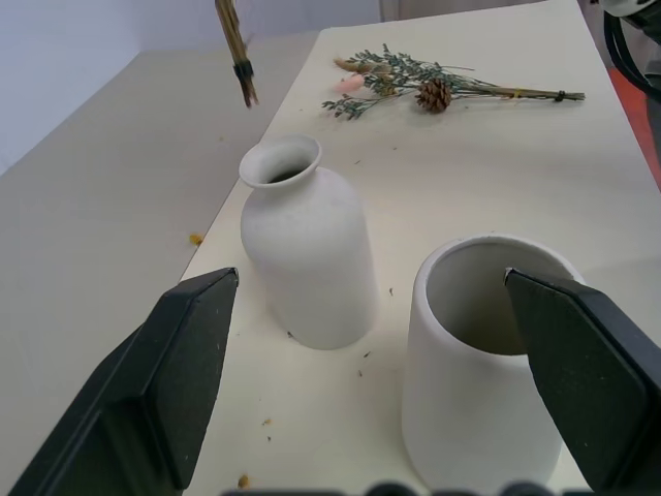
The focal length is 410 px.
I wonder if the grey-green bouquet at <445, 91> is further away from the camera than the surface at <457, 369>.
yes
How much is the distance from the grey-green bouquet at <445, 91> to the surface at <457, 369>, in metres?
Roughly 0.397 metres.
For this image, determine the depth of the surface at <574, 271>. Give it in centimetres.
It's 13.8 centimetres away.
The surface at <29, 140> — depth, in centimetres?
Looks like 61.5 centimetres.
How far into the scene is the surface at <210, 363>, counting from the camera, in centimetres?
The camera is 8.2 centimetres from the surface at <210, 363>.
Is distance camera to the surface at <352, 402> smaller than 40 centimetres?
yes
